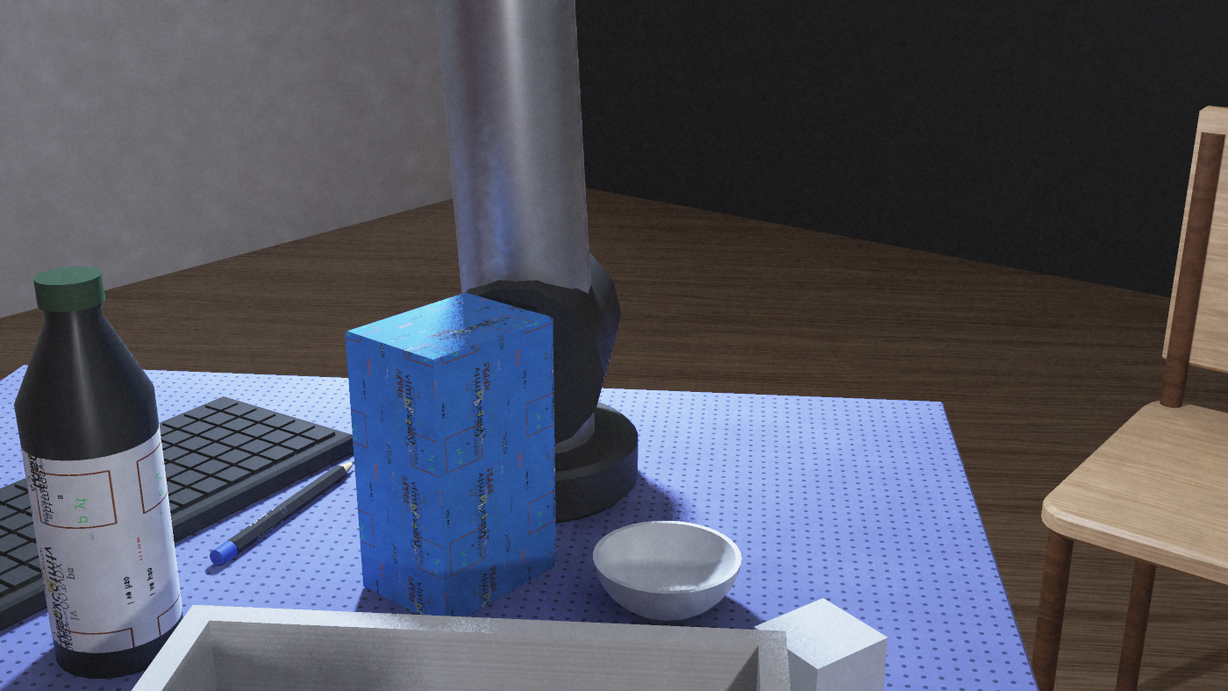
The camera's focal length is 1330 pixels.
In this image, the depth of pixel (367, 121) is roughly 4.342 m.
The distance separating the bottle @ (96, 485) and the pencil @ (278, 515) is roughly 0.191 m.
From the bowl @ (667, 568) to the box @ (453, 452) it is 0.152 m.
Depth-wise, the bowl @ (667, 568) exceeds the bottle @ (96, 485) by 0.125 m.
